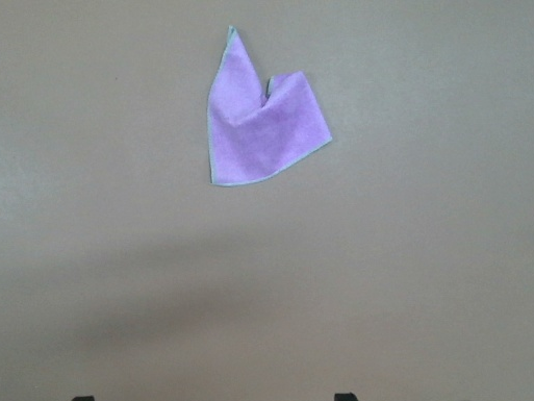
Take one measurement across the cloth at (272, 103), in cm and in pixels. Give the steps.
Real size ≈ 15.2 cm
Edge pixels: (209, 107), (316, 101)
Apparent size = √((316 − 209)² + (107 − 101)²) = 107 px
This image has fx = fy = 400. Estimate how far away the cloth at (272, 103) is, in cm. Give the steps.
Depth = focal length × real size ÷ apparent size = 400 × 15.2 ÷ 107 = 56.8 cm
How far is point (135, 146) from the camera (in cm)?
58.3
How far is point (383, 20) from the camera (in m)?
0.550
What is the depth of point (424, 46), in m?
0.556
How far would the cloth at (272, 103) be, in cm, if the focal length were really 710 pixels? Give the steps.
Depth = focal length × real size ÷ apparent size = 710 × 15.2 ÷ 107 = 100.9 cm
